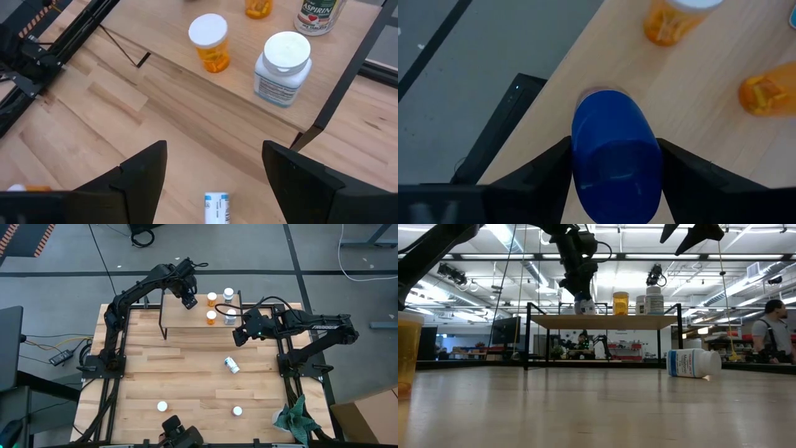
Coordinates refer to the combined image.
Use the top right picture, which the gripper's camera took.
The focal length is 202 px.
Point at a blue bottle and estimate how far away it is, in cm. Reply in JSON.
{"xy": [612, 152], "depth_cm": 7.9}
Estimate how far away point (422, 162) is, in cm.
114.2
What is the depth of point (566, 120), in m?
0.178
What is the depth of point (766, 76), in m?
0.157
